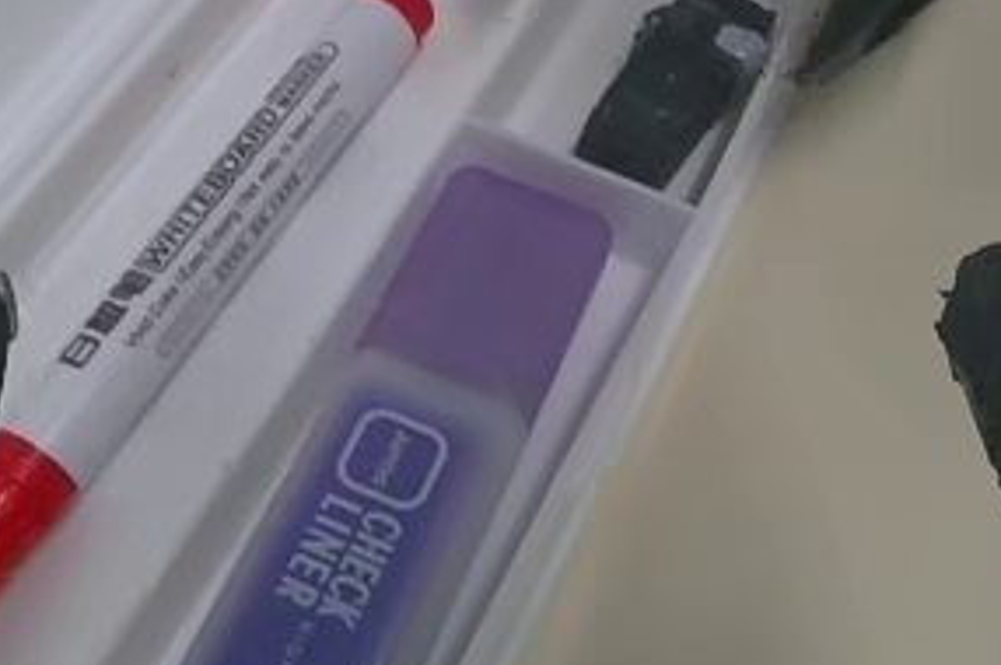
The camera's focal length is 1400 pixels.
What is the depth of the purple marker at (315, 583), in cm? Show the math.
Real span ≈ 2.5 cm
Endpoints: (249, 547), (433, 647)
Span in pixels = √((433 − 249)² + (647 − 547)²) = 209 px
Distance = focal length × real span / span in pixels = 1400 × 2.5 / 209 = 16.7 cm
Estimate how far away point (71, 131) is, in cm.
20.4
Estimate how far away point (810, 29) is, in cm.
22.9
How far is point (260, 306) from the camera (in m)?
0.196
